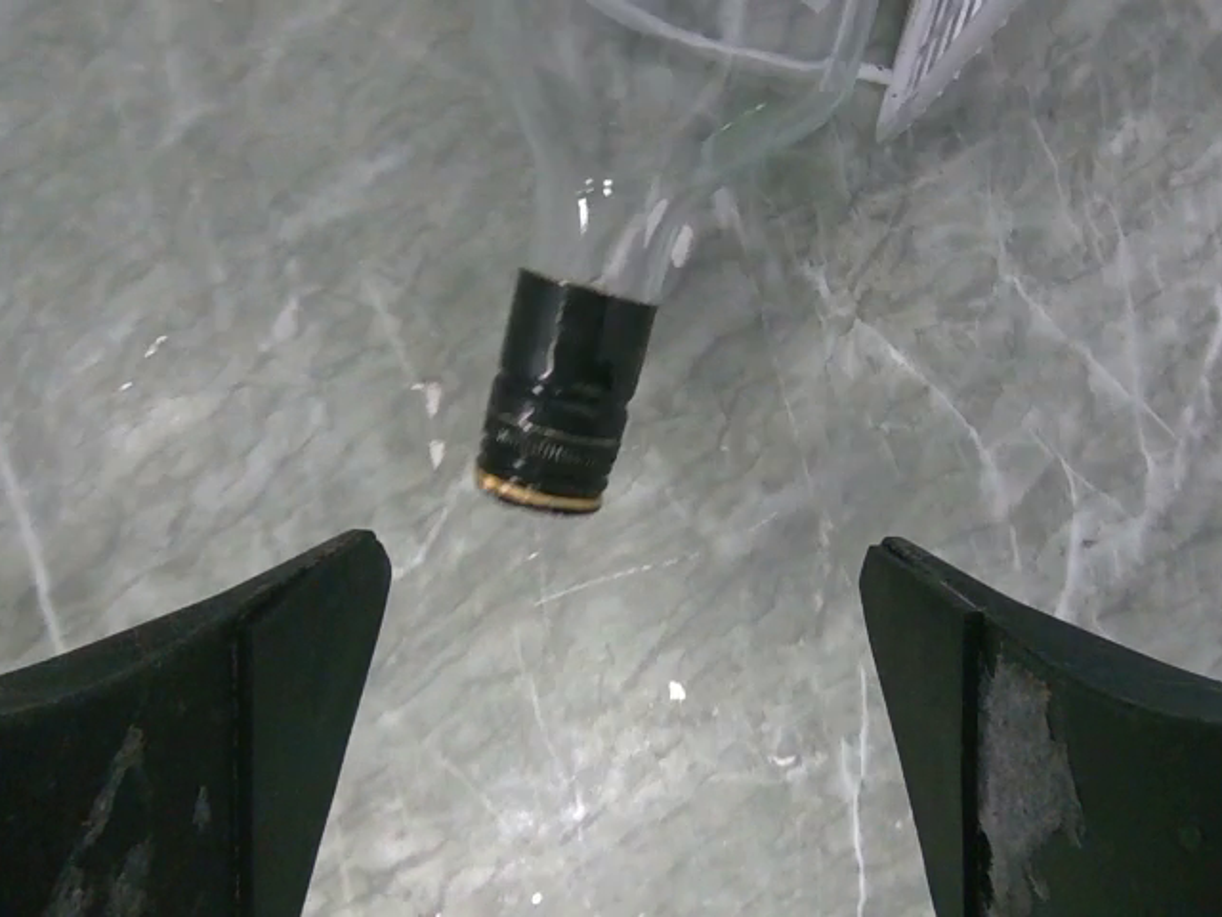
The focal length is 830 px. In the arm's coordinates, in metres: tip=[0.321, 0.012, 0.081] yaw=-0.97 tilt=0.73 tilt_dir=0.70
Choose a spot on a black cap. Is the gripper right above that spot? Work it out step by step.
Black cap: pixel (581, 329)
Going straight down, the gripper lands at: (658, 485)
Error right in the picture ≈ -0.011 m
Error up in the picture ≈ 0.041 m
Picture right, in the arm's axes = (cos(yaw), sin(yaw)) = (cos(-0.97), sin(-0.97)) = (0.565, -0.825)
Picture up, in the arm's axes = (-sin(yaw), cos(yaw)) = (0.825, 0.565)
Move = error right × picture right + error up × picture up = -0.011 × (0.565, -0.825) + 0.041 × (0.825, 0.565) = (0.028, 0.032) m
New position = tip + move = (0.321, 0.012) + (0.028, 0.032) = (0.349, 0.044) m
Length of the move = √(0.028² + 0.032²) = 0.043 m
Lined up (within 0.02 m)? 0.043 ≥ 0.02, so no
